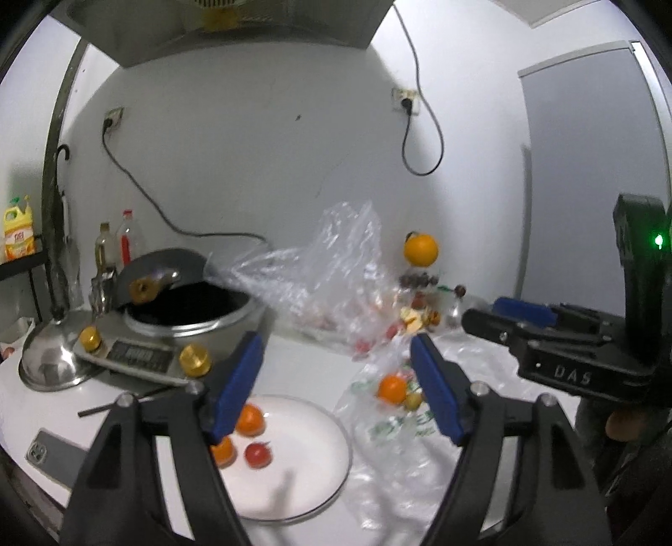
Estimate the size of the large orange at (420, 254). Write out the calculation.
Physical size ≈ 9.2 cm
Opposite edges: (419, 267), (423, 233)
Size in pixels = √((423 - 419)² + (267 - 233)²) = 34 px
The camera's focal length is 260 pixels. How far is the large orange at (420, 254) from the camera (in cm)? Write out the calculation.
Distance = focal length · physical size / size in pixels = 260 · 9.2 / 34 = 70.4 cm
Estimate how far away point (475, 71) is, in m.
0.667
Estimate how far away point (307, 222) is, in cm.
71.5
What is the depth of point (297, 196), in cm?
69.5
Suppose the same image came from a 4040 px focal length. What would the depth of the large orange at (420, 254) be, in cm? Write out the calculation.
Distance = focal length · physical size / size in pixels = 4040 · 9.2 / 34 = 1093.2 cm
